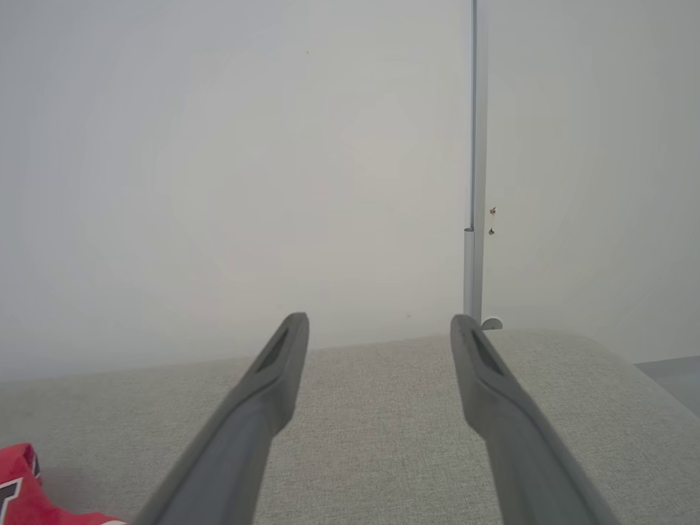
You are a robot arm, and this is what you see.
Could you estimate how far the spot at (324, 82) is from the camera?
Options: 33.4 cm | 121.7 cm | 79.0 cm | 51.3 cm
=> 51.3 cm
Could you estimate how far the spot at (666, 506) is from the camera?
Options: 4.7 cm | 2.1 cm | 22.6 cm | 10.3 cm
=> 22.6 cm
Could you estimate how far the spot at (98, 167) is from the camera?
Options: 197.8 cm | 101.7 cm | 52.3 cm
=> 52.3 cm
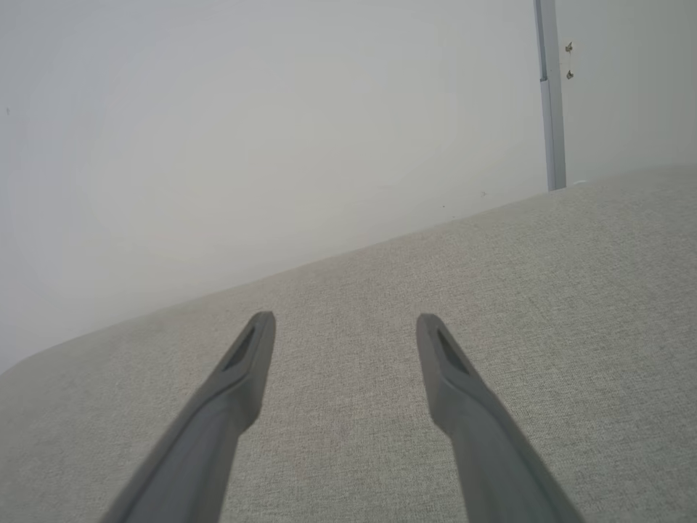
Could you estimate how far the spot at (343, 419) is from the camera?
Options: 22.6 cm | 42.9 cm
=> 22.6 cm
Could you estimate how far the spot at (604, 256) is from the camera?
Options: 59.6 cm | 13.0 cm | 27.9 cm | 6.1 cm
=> 27.9 cm
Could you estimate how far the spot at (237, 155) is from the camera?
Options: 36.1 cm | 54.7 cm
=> 54.7 cm
